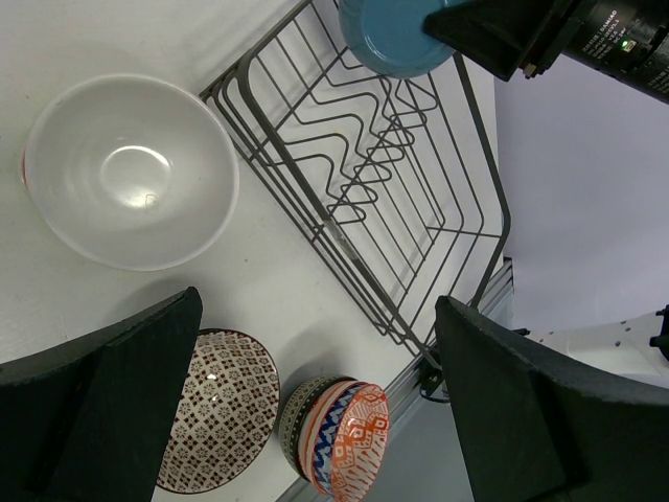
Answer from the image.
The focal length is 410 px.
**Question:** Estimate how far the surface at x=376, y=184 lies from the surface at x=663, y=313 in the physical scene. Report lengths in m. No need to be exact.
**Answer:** 0.37 m

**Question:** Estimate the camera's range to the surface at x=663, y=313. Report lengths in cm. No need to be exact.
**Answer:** 48 cm

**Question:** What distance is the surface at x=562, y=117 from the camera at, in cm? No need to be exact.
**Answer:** 73 cm

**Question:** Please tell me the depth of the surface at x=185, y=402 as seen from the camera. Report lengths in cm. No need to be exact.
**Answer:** 33 cm

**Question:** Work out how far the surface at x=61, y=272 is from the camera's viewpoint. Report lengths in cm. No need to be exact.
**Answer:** 28 cm

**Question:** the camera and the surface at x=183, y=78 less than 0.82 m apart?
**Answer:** yes

